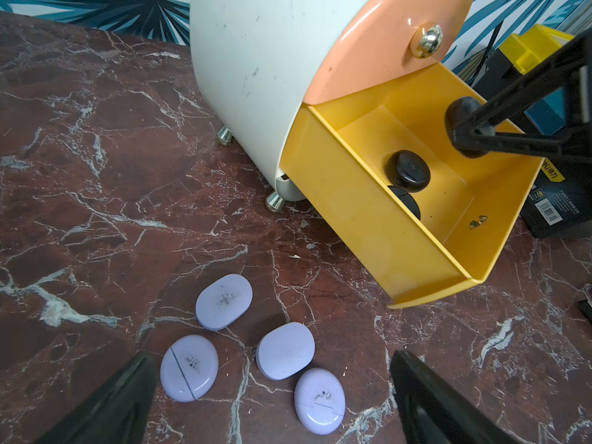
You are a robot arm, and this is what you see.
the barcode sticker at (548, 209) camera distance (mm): 478
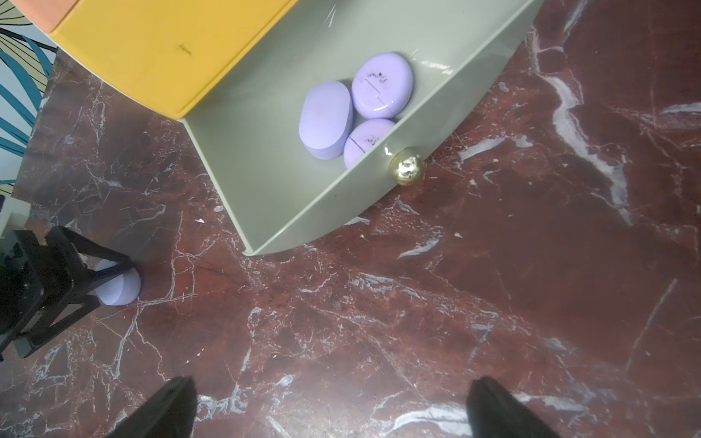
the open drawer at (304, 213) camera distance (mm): 170
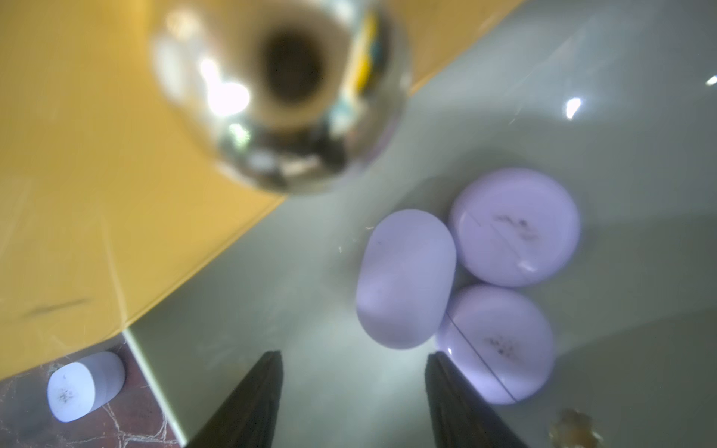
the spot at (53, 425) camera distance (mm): 244
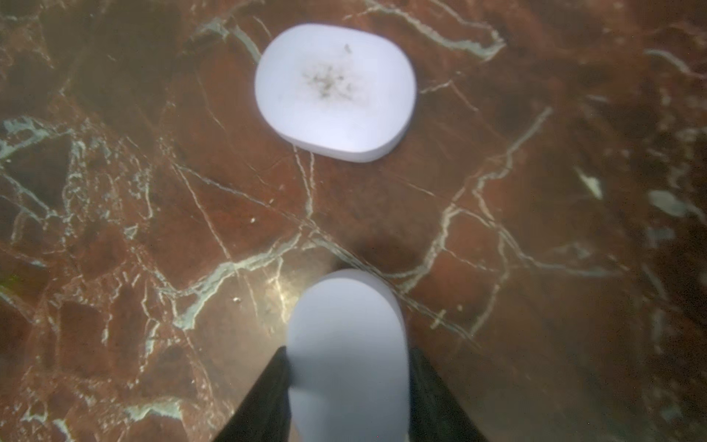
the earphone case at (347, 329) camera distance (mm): 80
